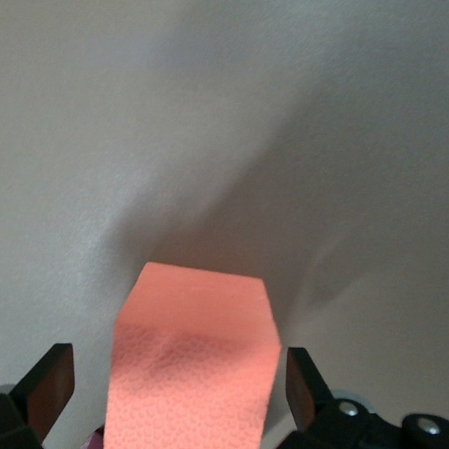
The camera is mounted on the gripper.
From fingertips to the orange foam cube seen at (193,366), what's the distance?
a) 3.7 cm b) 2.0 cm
a
